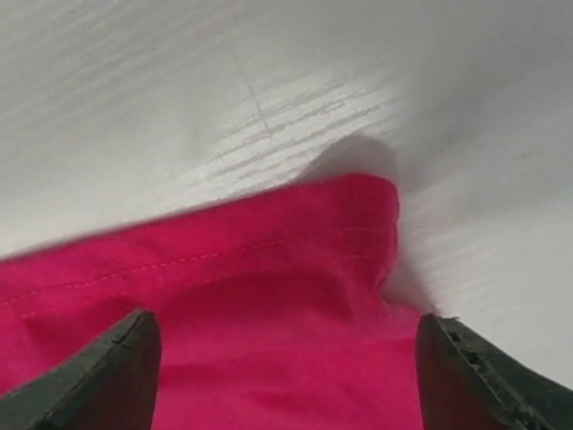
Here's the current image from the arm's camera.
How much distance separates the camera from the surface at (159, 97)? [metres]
0.157

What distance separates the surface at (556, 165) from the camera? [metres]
0.162

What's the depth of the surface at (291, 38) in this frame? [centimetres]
14.7

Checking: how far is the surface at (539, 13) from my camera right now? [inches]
5.6

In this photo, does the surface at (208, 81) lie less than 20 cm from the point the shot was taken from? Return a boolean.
true

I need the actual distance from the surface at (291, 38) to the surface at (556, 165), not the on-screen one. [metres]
0.072

